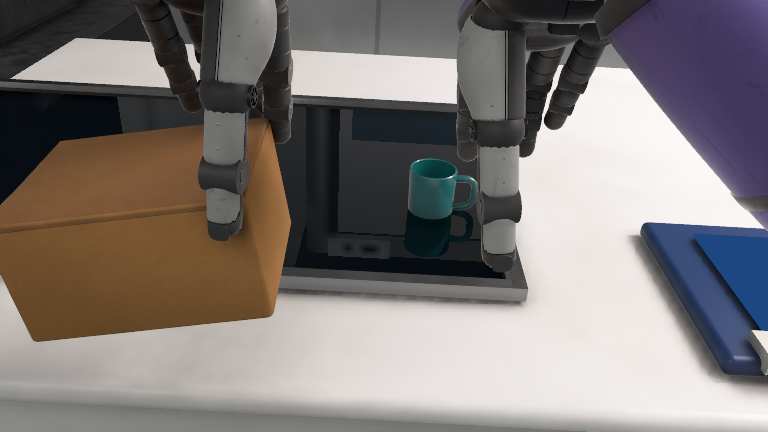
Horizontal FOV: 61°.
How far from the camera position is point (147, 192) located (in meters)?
0.549

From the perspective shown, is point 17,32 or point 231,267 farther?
point 17,32

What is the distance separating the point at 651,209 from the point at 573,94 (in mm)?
571

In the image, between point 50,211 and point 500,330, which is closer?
point 50,211

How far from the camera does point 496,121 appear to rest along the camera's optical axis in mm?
487

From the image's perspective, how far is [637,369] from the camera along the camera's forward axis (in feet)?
2.525

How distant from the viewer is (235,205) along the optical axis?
1.643 ft

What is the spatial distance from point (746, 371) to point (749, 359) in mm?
15

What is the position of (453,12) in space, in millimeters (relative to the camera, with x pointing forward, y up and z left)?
(3221, 1001, -342)

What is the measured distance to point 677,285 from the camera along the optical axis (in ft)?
2.923

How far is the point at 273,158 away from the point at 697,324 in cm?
57.0

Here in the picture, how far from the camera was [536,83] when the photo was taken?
640 mm

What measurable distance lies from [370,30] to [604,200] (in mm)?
2365

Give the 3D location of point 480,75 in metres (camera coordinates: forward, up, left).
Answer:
(0.481, 0.103, -0.071)

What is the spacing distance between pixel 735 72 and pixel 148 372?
0.649 m

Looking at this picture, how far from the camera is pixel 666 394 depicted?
0.737 m

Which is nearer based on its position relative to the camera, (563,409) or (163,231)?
(163,231)

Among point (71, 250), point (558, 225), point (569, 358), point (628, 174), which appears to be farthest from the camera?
point (628, 174)

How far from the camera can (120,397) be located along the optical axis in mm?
709

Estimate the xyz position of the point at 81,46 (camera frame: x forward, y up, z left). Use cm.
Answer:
(175.3, 45.4, 81.0)

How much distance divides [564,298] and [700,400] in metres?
0.210

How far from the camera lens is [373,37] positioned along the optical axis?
3.292 metres

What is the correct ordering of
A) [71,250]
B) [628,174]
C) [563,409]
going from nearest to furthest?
[71,250] < [563,409] < [628,174]
